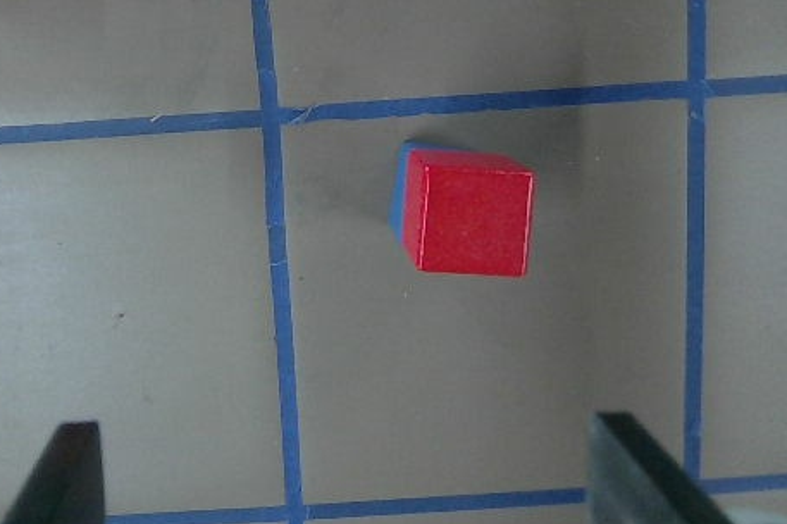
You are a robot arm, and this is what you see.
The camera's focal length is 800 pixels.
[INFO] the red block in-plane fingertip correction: Right by 7.0 cm, then up by 0.6 cm.
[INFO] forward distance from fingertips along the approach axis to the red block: 19.6 cm.
